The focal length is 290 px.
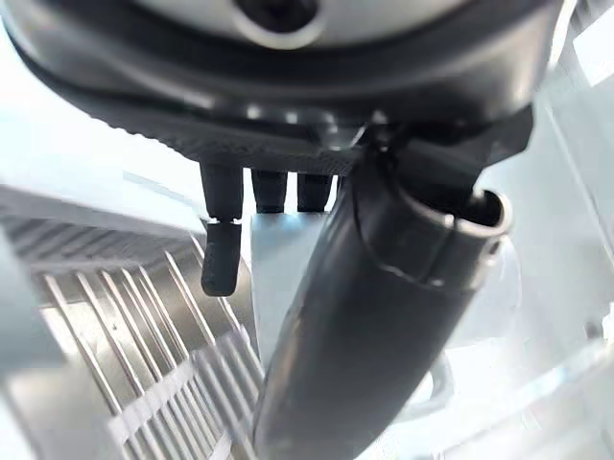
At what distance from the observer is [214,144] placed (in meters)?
0.064

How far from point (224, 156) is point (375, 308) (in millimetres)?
55

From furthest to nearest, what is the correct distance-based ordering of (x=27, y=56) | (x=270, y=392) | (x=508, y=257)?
1. (x=508, y=257)
2. (x=270, y=392)
3. (x=27, y=56)

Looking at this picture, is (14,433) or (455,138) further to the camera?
(14,433)

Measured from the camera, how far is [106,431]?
0.139 meters

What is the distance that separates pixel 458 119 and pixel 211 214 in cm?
12.4

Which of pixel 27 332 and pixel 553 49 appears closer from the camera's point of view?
pixel 553 49

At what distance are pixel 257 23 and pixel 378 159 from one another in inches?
1.16

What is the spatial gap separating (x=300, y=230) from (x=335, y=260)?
0.083 m

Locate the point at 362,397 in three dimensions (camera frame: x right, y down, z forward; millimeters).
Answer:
(10, 37, 70)

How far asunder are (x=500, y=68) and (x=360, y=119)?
0.078 ft

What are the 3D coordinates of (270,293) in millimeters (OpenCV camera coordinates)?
(-21, 22, 124)

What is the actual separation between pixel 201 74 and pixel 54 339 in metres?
0.158

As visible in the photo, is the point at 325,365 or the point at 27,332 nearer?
the point at 325,365

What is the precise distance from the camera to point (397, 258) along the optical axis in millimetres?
53

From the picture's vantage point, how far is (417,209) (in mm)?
50

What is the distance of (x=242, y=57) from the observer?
0.047 metres

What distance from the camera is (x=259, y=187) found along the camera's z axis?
0.470ft

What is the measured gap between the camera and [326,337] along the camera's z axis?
6.4 centimetres

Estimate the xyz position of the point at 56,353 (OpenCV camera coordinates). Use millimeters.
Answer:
(-118, 50, 131)

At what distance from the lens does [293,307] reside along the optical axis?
0.076 m

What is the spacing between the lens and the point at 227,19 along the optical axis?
0.148 feet

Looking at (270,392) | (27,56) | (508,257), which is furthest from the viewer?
(508,257)
